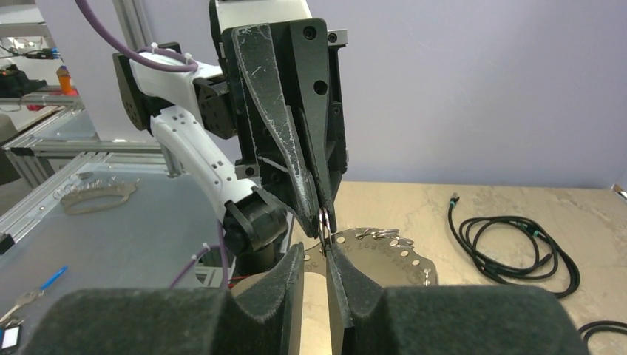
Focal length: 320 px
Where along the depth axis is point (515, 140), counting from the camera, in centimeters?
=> I'd estimate 69.9 centimeters.
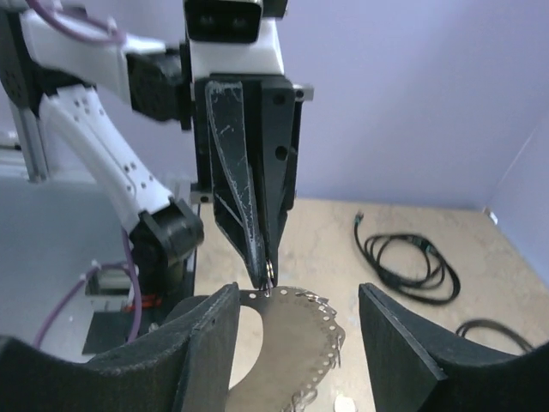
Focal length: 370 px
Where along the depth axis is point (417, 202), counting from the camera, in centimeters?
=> I'd estimate 92.2 centimeters.
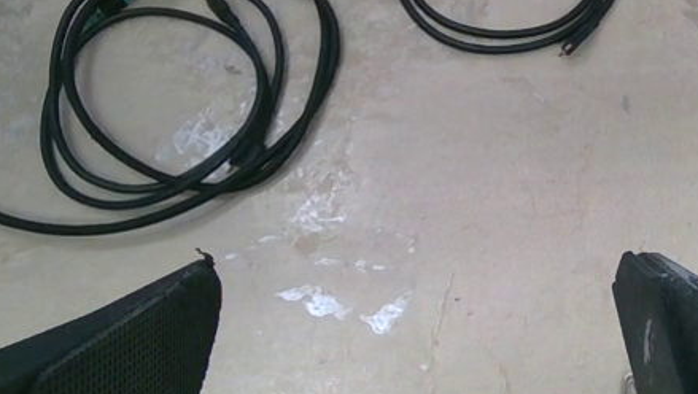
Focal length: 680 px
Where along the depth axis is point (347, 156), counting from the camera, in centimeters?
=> I'd estimate 41.8 centimeters.
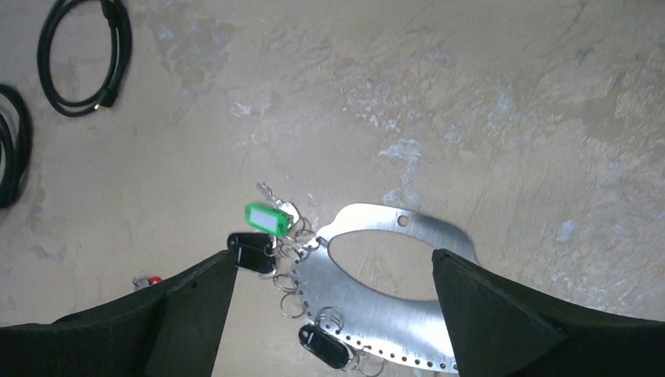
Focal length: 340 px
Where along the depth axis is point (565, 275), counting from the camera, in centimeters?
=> I'd estimate 22.9 centimeters.
